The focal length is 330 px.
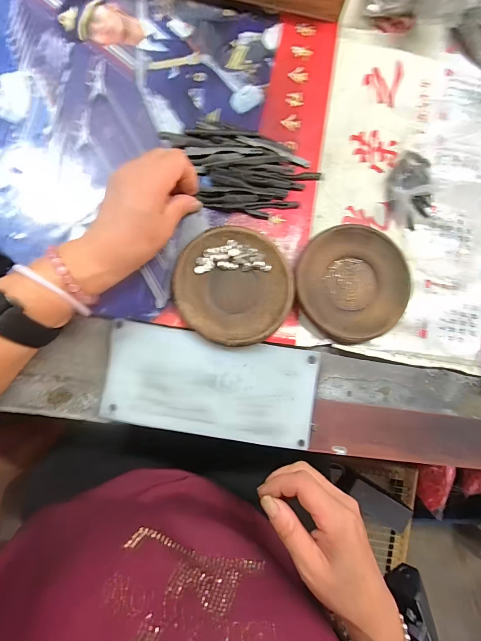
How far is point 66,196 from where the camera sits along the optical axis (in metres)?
0.331

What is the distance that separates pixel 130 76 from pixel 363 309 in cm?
34.1

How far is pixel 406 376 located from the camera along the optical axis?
32.9cm

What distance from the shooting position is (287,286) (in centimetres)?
31.9

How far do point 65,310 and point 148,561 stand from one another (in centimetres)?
19.9

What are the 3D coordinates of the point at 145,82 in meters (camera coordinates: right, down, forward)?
(-0.100, -0.249, 0.346)

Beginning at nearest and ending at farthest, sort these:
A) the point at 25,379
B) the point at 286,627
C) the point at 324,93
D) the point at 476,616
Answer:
the point at 286,627, the point at 25,379, the point at 324,93, the point at 476,616

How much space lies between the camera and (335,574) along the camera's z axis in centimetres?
24.6

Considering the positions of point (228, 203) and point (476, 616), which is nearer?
point (228, 203)

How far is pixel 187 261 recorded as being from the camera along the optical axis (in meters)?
0.320

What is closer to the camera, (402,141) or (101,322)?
(101,322)

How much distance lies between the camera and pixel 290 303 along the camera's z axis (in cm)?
31.6

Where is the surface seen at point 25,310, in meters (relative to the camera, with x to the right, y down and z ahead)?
(-0.161, -0.007, 0.248)

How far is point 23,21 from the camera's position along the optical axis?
0.343 m

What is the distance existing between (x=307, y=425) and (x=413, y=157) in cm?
30.1

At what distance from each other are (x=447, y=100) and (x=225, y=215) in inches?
11.05

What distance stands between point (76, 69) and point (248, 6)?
0.649ft

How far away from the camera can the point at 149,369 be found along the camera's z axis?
314 mm

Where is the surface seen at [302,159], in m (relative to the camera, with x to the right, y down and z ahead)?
(0.065, -0.169, 0.348)

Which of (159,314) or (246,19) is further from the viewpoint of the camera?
(246,19)

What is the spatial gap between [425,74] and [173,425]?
18.27 inches

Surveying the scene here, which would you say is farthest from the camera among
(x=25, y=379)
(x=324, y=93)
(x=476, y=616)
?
(x=476, y=616)

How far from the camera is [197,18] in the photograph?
1.160 feet
